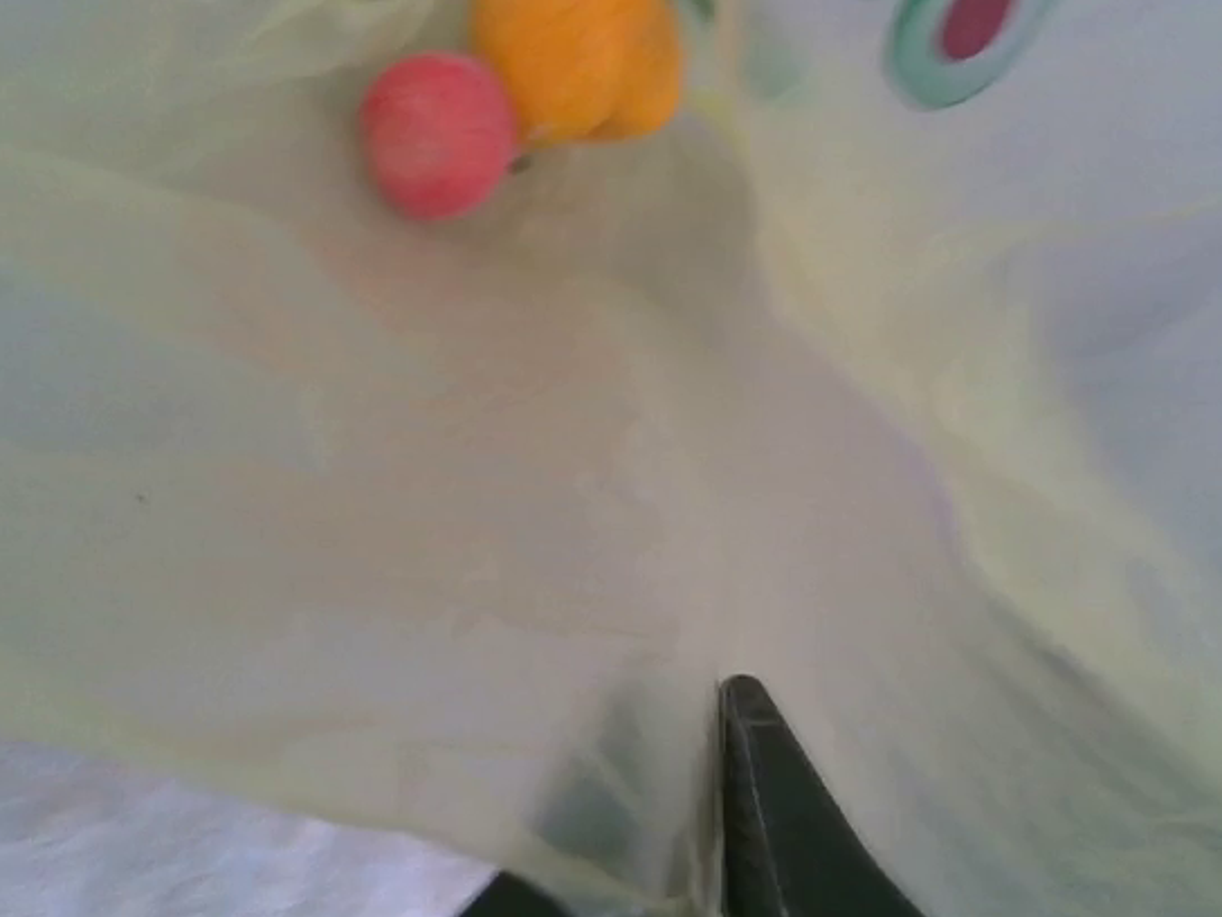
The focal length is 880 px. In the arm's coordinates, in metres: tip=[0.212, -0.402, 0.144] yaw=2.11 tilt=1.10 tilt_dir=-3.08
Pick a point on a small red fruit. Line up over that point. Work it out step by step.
Small red fruit: at (436, 131)
Where the gripper would land: (266, 773)
Gap right in the picture ≈ 0.002 m
Gap up in the picture ≈ 0.154 m
Picture right, in the arm's axes = (cos(yaw), sin(yaw)) = (cos(2.11), sin(2.11)) = (-0.513, 0.858)
Picture up, in the arm's axes = (-sin(yaw), cos(yaw)) = (-0.858, -0.513)
Move = gap right × picture right + gap up × picture up = 0.002 × (-0.513, 0.858) + 0.154 × (-0.858, -0.513) = (-0.133, -0.077) m
Target = tip + move = (0.212, -0.402) + (-0.133, -0.077) = (0.079, -0.479) m
Distance to move = √((-0.133)² + (-0.077)²) = 0.154 m
Lined up before the move (within 0.02 m)? 0.154 ≥ 0.02, so no
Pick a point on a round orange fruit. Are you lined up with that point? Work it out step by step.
Round orange fruit: at (578, 37)
Where the gripper would land: (266, 773)
Gap right in the picture ≈ 0.031 m
Gap up in the picture ≈ 0.195 m
Picture right, in the arm's axes = (cos(yaw), sin(yaw)) = (cos(2.11), sin(2.11)) = (-0.513, 0.858)
Picture up, in the arm's axes = (-sin(yaw), cos(yaw)) = (-0.858, -0.513)
Move = gap right × picture right + gap up × picture up = 0.031 × (-0.513, 0.858) + 0.195 × (-0.858, -0.513) = (-0.183, -0.073) m
Target = tip + move = (0.212, -0.402) + (-0.183, -0.073) = (0.029, -0.475) m
Distance to move = √((-0.183)² + (-0.073)²) = 0.197 m
Lined up (within 0.02 m)? 0.197 ≥ 0.02, so no
